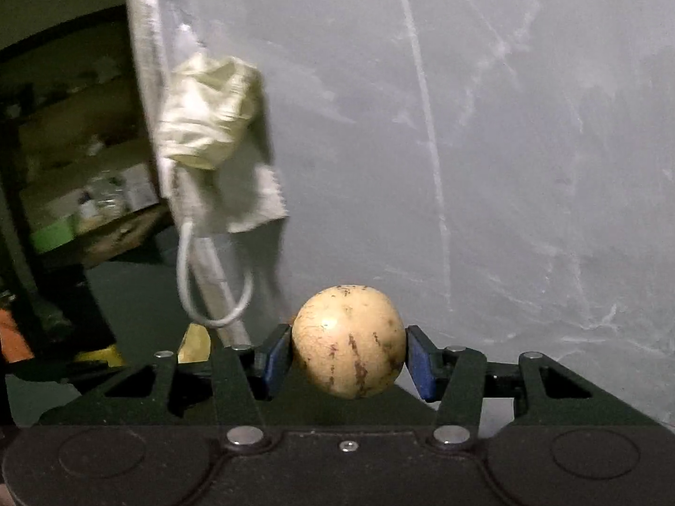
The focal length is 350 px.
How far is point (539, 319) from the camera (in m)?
0.26
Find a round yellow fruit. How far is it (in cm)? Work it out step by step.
Pixel: (349, 333)
Edge pixels: (337, 286), (362, 397)
Apparent size = √((362 − 337)² + (397 − 286)²) = 114 px
True size ≈ 4.5 cm
Distance = focal length × true size / apparent size = 350 × 4.5 / 114 = 13.8 cm
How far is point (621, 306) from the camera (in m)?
0.19
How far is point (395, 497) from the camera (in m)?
0.04
